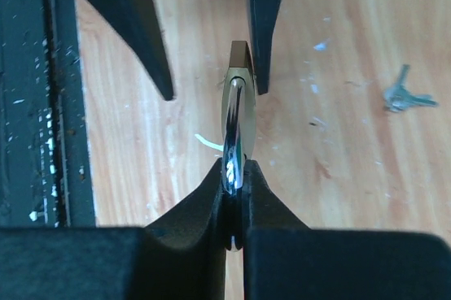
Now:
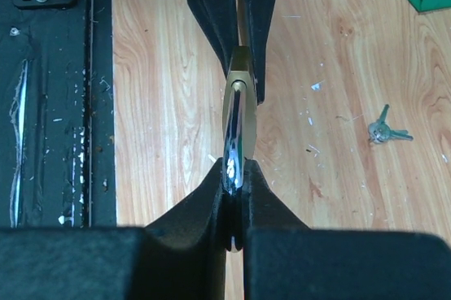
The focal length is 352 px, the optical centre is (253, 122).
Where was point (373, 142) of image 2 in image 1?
[389, 111]
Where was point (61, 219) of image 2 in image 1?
[33, 216]
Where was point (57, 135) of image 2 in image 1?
[20, 119]
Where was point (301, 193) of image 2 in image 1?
[306, 174]
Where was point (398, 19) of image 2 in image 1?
out of view
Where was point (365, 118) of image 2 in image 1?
[379, 82]
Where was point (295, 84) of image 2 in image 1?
[295, 45]
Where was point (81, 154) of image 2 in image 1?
[49, 141]
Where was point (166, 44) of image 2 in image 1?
hidden
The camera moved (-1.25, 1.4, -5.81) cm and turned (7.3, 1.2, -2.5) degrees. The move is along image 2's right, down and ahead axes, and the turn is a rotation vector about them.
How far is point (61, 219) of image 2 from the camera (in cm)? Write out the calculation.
Match in image 1: (33, 216)
Lens distortion: small
Without the rotation = (33, 216) rotated by (-7.3, -1.2, 2.5) degrees = (8, 257)
Disparity in x = 8 − 61 = -53 px
Pixels from centre = 8 − 253 = -245 px
Depth = (focal length × move right − pixels from centre × move ahead) / disparity = (352 × (-1.25) − (-245) × (-5.81)) / (-53) = (-440 − 1423.45) / (-53) = -1863.45 / (-53) = 35.2 cm
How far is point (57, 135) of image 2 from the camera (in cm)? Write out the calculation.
Match in image 1: (20, 119)
Lens distortion: small
Without the rotation = (20, 119) rotated by (-7.3, -1.2, 2.5) degrees = (7, 154)
Disparity in x = 7 − 57 = -50 px
Pixels from centre = 7 − 253 = -246 px
Depth = (focal length × move right − pixels from centre × move ahead) / disparity = (352 × (-1.25) − (-246) × (-5.81)) / (-50) = (-440 − 1429.26) / (-50) = -1869.26 / (-50) = 37.4 cm
